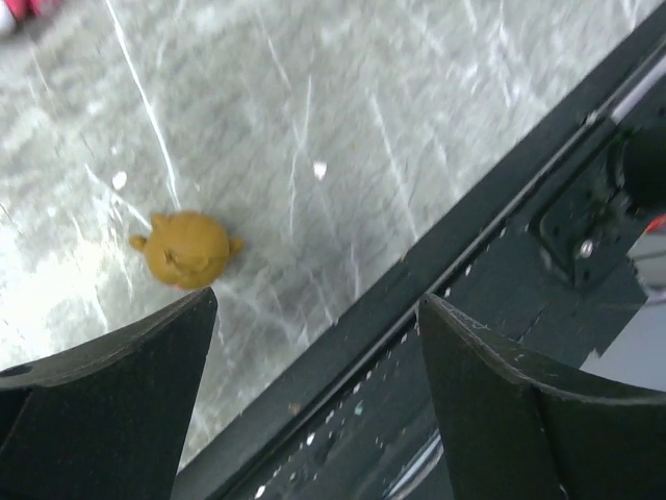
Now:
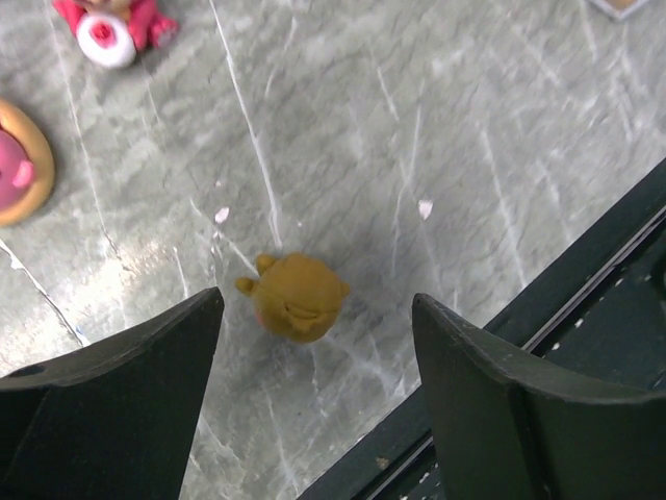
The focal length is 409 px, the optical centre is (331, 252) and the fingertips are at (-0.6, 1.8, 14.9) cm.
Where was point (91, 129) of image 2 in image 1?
out of view
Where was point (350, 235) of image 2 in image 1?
[248, 196]
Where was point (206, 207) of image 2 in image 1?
[103, 173]
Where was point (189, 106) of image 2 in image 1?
[79, 75]
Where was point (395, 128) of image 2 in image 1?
[288, 95]
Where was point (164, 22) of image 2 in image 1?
out of view
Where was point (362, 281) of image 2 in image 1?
[261, 239]
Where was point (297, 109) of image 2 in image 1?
[190, 78]
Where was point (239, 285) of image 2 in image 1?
[135, 244]
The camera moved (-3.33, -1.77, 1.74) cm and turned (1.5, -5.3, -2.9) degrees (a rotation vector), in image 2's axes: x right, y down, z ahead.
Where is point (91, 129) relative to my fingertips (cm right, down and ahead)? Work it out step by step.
Same point in image 1: out of view, so can't triangulate
Depth by eye: about 18.9 cm
Right of the camera: about -11.3 cm
Down from the camera: about -5.8 cm
From the fingertips = (right, down, depth) - fingertips = (-11.3, -5.8, 18.9) - (-0.6, 1.8, 14.9) = (-10.7, -7.6, 4.0) cm
Between the fingers? no
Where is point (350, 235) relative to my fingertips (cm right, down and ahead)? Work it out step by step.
Same point in image 1: (248, 196)
Lens distortion: small
Without the rotation = (248, 196) rotated by (-1.5, 5.3, 2.9) degrees = (290, 204)
Shift in x = 290 - 350 = -60 px
Pixels from centre = 290 - 331 = -41 px
Depth = (focal length * move right - pixels from centre * move ahead) / shift = (409 * (-3.33) - (-41) * 1.74) / (-60) = (-1361.97 - (-71.34)) / (-60) = -1290.63 / (-60) = 21.5 cm
Right of the camera = (x - centre x) * depth / focal length = (350 - 331) * 21.5 / 409 = 1.0 cm
Down from the camera = (y - centre y) * depth / focal length = (235 - 252) * 21.5 / 409 = -0.9 cm
From the fingertips = (right, down, depth) - fingertips = (1.0, -0.9, 21.5) - (-0.6, 1.8, 14.9) = (1.6, -2.7, 6.6) cm
Between the fingers? no
